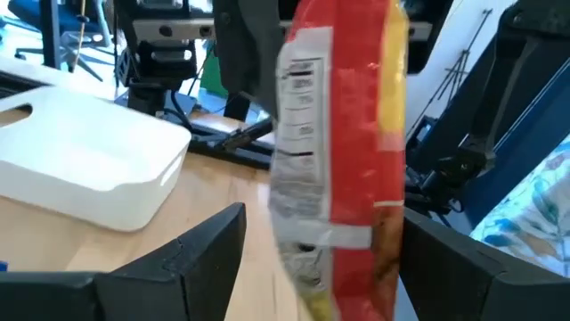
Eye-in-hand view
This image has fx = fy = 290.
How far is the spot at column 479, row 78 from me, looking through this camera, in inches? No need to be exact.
Approx. 97in

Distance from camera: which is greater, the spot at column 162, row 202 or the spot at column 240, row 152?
The spot at column 240, row 152

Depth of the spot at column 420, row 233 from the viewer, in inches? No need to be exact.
Approx. 3in

